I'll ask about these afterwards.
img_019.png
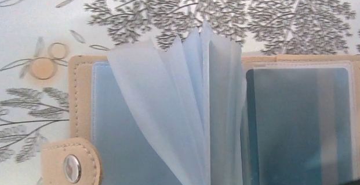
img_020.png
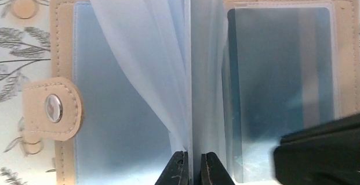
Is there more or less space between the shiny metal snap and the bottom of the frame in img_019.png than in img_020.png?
less
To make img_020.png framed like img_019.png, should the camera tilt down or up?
up
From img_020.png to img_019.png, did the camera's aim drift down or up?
up
